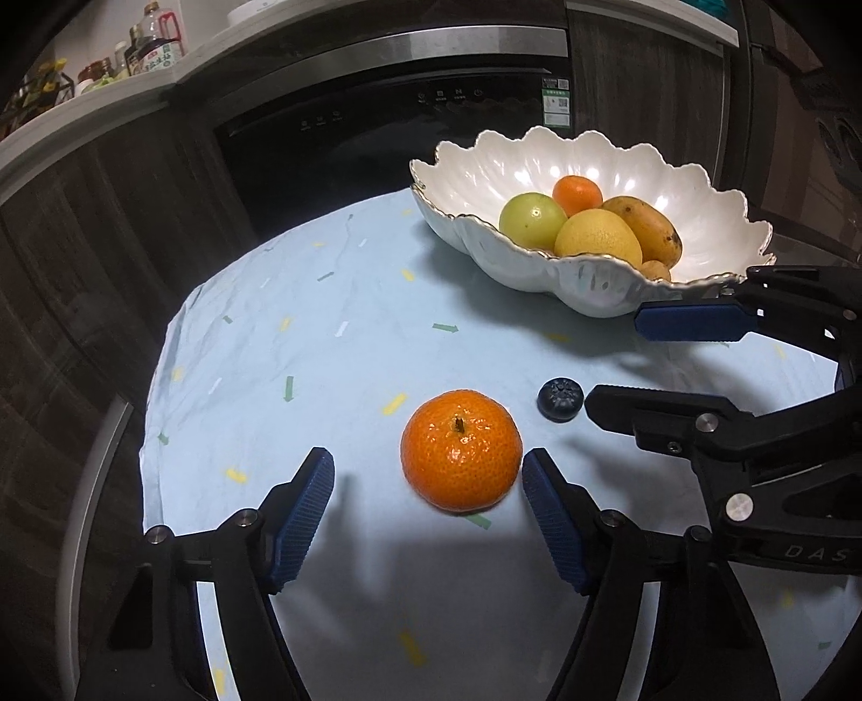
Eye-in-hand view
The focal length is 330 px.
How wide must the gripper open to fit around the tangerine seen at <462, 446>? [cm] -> About 4.5 centimeters.
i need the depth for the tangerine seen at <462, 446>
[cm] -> It's about 10.8 centimeters away.
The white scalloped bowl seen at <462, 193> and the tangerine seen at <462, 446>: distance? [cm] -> My estimate is 21.8 centimeters.
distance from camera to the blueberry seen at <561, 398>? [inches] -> Close to 5.6 inches.
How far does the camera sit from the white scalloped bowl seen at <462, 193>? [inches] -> 9.6 inches from the camera.
